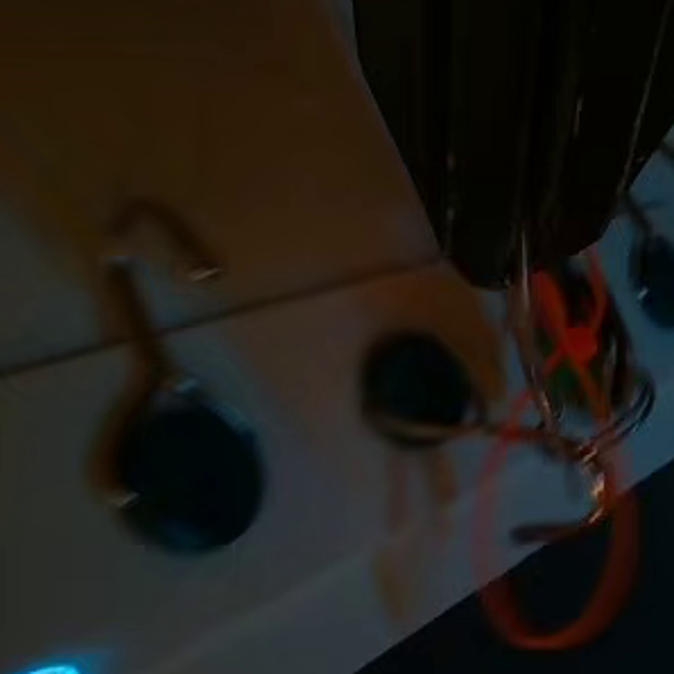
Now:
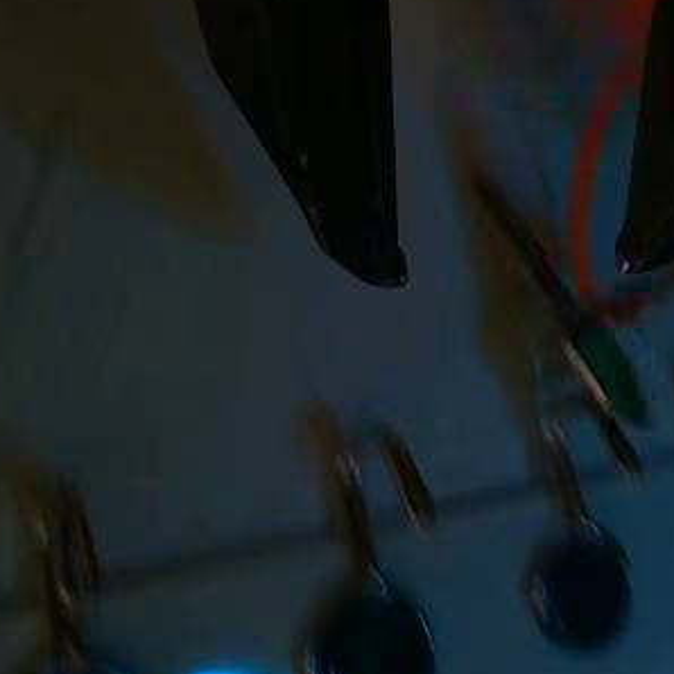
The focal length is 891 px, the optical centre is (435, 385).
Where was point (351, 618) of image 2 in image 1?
[155, 433]
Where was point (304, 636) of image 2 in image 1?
[100, 459]
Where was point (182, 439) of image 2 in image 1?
out of view
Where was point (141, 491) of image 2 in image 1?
out of view
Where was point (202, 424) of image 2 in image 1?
out of view
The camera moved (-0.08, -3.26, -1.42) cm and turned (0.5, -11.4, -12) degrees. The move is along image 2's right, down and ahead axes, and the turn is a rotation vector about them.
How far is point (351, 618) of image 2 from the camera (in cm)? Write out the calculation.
In image 1: (155, 433)
Lens distortion: small
Corrected for the turn = (155, 433) rotated by (-0.5, 11.4, 12) degrees = (335, 400)
Parallax in y = 400 − 618 = -218 px
Pixels from centre = 400 − 385 = 15 px
Depth = (focal length × move down − pixels from centre × move ahead) / parallax = (891 × (-3.26) − 15 × (-1.42)) / (-218) = (-2904.66 − (-21.3)) / (-218) = -2883.36 / (-218) = 13.2 cm
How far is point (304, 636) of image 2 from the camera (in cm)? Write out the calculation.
In image 1: (100, 459)
Lens distortion: small
Corrected for the turn = (100, 459) rotated by (-0.5, 11.4, 12) degrees = (281, 413)
Parallax in y = 413 − 636 = -223 px
Pixels from centre = 413 − 385 = 28 px
Depth = (focal length × move down − pixels from centre × move ahead) / parallax = (891 × (-3.26) − 28 × (-1.42)) / (-223) = (-2904.66 − (-39.76)) / (-223) = -2864.9 / (-223) = 12.8 cm
